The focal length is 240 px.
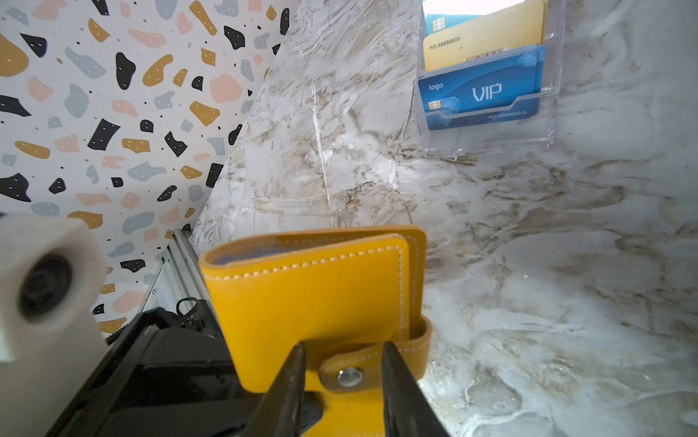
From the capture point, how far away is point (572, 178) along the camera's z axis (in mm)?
187

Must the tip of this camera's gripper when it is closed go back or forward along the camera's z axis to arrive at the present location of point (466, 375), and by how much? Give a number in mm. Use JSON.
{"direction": "forward", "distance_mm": 101}

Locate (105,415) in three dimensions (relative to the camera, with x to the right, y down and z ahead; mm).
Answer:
(-90, 71, 93)

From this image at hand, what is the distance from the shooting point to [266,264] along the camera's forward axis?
78mm

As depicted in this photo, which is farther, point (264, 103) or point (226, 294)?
point (264, 103)

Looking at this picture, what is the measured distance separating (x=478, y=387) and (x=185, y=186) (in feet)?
1.976

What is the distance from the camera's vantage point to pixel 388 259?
0.262ft

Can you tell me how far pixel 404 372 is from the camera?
0.076 metres

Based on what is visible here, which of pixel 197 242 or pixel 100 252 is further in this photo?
pixel 197 242

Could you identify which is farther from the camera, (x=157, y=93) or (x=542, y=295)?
(x=157, y=93)

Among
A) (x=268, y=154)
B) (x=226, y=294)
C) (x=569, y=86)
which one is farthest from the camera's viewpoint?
(x=268, y=154)

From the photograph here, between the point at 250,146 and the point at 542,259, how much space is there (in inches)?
17.83

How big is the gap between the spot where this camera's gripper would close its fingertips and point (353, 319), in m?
0.017

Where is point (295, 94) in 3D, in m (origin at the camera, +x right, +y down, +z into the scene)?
(-0.082, -0.192, 0.415)

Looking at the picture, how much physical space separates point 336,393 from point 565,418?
0.567 feet

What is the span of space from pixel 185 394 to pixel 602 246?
0.867 feet

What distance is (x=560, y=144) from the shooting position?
0.643ft

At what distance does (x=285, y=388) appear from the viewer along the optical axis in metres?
0.071

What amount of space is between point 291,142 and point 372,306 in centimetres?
35.0

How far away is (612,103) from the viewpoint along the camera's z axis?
0.602 feet

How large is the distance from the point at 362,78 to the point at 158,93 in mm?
384

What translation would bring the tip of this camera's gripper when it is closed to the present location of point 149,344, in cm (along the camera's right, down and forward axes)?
(-9.2, 0.7, 2.3)

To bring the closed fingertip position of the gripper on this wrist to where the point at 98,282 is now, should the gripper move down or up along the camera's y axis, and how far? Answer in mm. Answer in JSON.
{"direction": "up", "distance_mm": 28}

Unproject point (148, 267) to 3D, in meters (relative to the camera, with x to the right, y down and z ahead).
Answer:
(-0.447, 0.110, 0.559)

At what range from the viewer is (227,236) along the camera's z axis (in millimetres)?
439

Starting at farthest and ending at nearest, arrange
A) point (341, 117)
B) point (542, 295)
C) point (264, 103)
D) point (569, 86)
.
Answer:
point (264, 103) → point (341, 117) → point (569, 86) → point (542, 295)

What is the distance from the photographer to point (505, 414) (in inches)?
6.99
